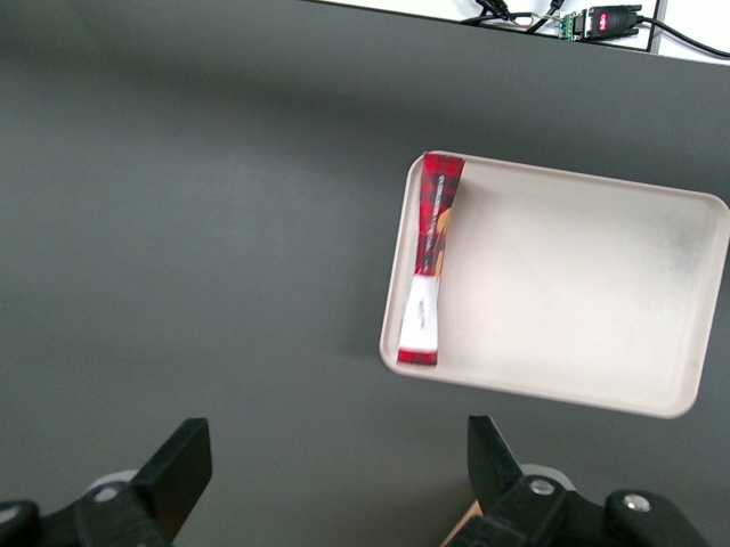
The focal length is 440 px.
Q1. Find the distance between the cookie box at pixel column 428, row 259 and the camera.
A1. About 42.7 cm

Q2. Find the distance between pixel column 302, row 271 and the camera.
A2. About 54.0 cm

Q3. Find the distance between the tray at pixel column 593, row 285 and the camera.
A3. About 52.1 cm

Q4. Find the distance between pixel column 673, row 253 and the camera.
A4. About 51.4 cm

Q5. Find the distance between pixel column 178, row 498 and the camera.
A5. About 12.4 cm

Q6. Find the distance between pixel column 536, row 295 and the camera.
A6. About 52.5 cm

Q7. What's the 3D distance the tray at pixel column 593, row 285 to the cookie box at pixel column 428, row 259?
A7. About 23.0 cm

